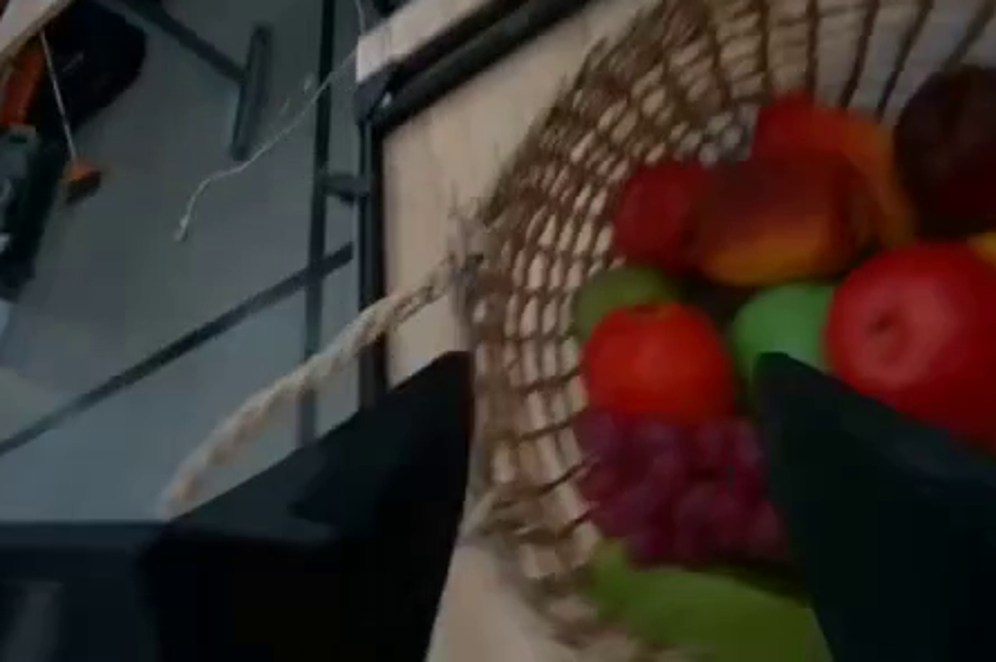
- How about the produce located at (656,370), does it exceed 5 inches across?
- nope
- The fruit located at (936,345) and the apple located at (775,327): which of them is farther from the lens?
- the apple
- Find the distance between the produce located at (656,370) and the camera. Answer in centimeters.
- 32.1 centimeters
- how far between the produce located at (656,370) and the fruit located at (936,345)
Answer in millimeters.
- 112 millimeters
